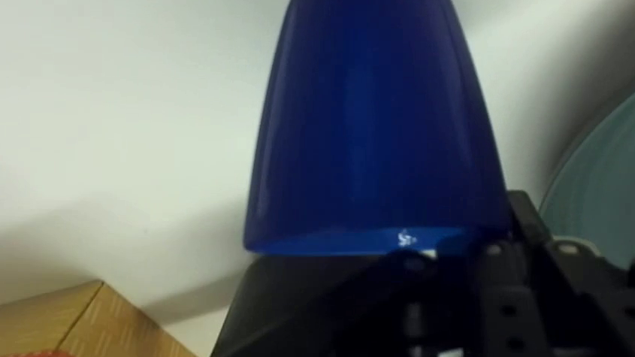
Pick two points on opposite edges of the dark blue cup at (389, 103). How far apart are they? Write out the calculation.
Actual size ~ 6.2 cm
Edges: (264, 105), (484, 102)
Apparent size = sqrt((484 - 264)**2 + (105 - 102)**2) = 220 px
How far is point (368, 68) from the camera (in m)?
0.14
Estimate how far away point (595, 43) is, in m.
0.22
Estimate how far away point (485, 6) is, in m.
0.21
